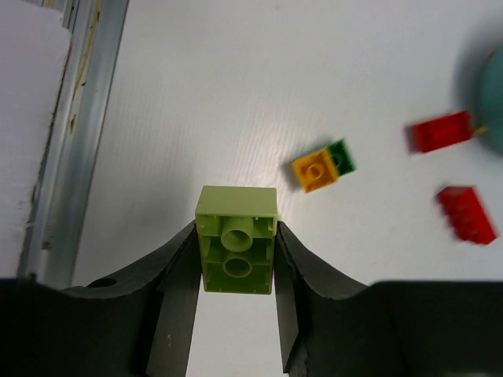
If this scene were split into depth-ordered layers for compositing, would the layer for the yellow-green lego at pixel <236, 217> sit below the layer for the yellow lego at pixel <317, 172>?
no
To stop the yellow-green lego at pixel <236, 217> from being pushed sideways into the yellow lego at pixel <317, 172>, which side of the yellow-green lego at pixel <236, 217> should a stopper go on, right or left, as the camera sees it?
right
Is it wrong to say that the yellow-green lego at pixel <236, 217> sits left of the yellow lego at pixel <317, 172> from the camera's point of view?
no
